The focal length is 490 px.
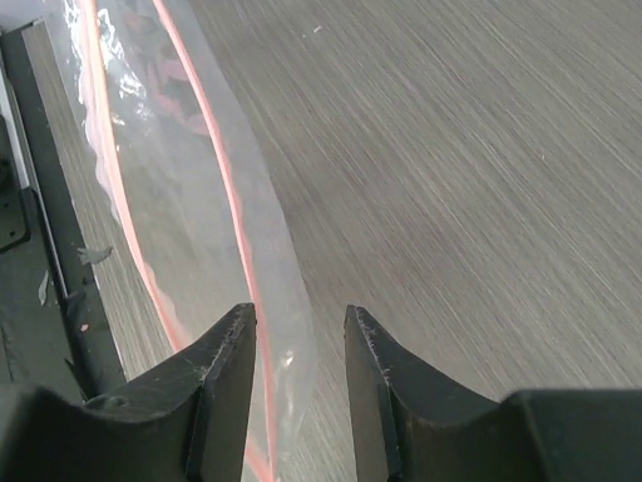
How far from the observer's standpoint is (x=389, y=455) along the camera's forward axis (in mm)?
71

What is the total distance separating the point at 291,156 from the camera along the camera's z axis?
0.505m

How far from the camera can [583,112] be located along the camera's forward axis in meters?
0.481

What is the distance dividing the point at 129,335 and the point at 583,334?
39.0 cm

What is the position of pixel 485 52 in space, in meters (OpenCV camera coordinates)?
(0.174, -0.199, 0.530)

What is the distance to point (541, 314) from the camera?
404mm

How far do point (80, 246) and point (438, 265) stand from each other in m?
0.357

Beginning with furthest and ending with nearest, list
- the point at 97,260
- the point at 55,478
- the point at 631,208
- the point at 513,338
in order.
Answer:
1. the point at 97,260
2. the point at 631,208
3. the point at 513,338
4. the point at 55,478

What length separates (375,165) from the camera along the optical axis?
48.7 centimetres

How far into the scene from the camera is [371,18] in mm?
574

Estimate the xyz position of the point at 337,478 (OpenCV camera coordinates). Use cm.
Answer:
(1.3, 18.2, 36.9)

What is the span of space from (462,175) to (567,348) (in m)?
0.178

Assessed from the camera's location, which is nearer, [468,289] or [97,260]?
[468,289]

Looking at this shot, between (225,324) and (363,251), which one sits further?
(363,251)

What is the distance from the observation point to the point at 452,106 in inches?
19.91

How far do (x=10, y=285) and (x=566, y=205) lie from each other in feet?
1.765

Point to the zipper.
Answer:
(233, 196)

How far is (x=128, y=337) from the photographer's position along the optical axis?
0.444 metres
